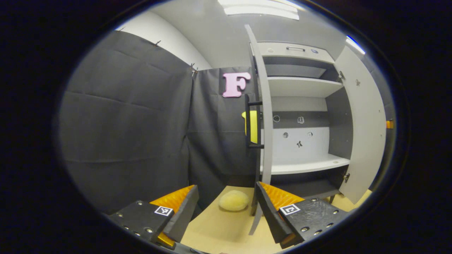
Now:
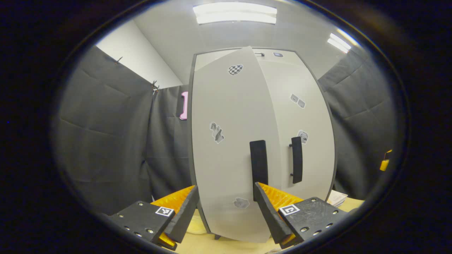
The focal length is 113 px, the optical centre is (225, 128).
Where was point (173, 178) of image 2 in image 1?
[213, 152]
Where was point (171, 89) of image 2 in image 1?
[211, 71]
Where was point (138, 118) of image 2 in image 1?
[181, 95]
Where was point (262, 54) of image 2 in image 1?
[303, 49]
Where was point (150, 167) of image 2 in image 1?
[190, 142]
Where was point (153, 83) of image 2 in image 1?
[191, 65]
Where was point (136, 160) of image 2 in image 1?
[178, 134]
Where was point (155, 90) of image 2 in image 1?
[194, 71]
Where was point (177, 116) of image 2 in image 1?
[220, 94]
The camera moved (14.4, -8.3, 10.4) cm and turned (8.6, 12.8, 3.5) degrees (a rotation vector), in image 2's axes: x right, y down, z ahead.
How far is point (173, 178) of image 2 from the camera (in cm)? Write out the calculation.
Same point in image 1: (213, 152)
Lens distortion: too large to triangulate
Depth ≈ 79.3 cm
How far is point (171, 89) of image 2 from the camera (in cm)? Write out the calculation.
Same point in image 1: (211, 71)
Lens distortion: too large to triangulate
Depth ≈ 114.9 cm
